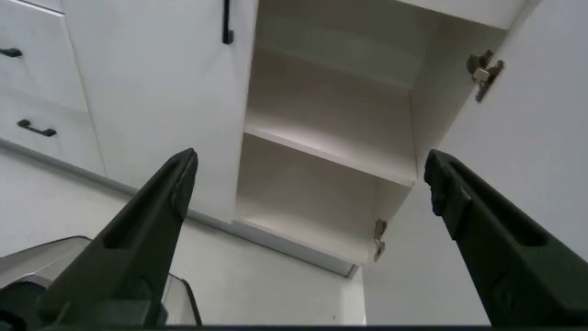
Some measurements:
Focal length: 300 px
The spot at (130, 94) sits 26 inches from the camera.
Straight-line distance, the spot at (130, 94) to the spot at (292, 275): 24 inches.
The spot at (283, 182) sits 36 inches from the camera.
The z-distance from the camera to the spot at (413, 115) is 31 inches.
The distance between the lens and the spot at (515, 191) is 13 inches.
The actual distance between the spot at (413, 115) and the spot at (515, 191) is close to 19 inches.
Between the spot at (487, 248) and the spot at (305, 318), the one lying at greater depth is the spot at (305, 318).
